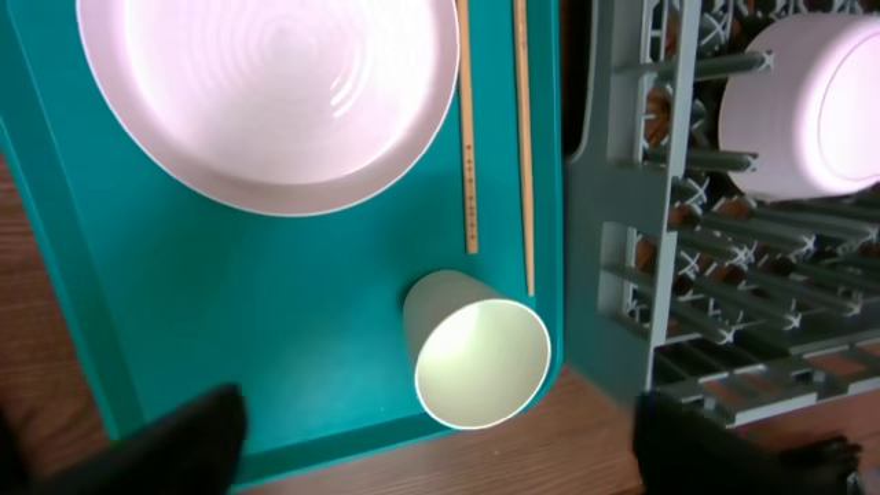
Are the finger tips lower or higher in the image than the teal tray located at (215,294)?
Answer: lower
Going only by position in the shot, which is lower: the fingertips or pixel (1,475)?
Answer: pixel (1,475)
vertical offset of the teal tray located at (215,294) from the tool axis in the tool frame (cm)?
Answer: 7.4 cm down
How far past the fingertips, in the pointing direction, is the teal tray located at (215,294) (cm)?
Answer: 16.2 cm
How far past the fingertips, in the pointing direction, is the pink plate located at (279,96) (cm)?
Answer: 19.3 cm
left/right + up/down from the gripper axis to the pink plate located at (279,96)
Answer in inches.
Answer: 3.6 in to the left and 1.5 in up
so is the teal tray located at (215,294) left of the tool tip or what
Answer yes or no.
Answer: yes
